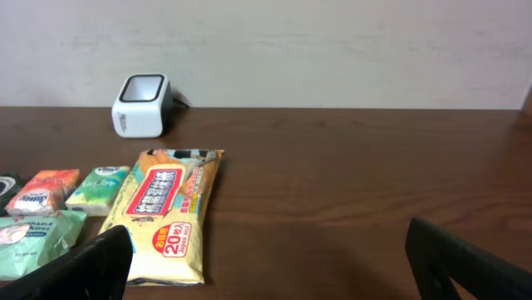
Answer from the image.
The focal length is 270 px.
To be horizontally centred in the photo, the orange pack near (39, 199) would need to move right.
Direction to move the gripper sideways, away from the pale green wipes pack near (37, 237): right.
